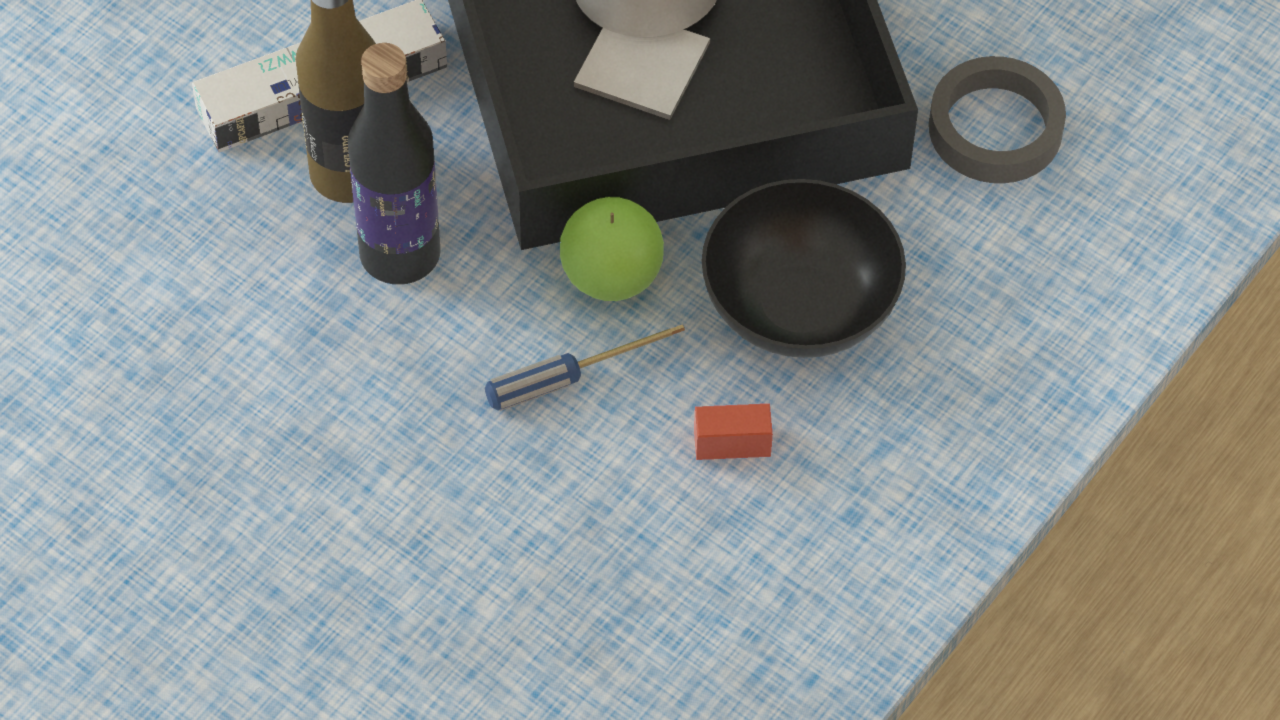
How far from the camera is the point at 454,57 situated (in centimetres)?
262.7

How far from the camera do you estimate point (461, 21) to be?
2.597 meters

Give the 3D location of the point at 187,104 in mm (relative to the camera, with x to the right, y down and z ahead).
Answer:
(-342, -193, 2600)

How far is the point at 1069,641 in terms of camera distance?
10.128 ft

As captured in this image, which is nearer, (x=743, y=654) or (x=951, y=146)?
(x=743, y=654)

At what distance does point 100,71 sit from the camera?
102.99 inches

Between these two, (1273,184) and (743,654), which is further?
(1273,184)

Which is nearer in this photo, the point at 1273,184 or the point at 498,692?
the point at 498,692

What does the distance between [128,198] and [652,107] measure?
0.398 metres

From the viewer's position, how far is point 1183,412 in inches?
126.66

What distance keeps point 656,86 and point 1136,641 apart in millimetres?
797

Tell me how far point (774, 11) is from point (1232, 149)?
14.37 inches

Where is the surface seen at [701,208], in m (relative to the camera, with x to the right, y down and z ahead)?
(0.046, -0.112, 2.548)

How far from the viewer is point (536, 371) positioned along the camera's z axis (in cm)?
245.0

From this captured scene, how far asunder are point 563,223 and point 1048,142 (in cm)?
36.8

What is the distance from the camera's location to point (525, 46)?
2629mm

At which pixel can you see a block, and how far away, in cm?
(733, 431), 241.3 cm

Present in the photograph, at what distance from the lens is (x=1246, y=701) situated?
10.029 feet
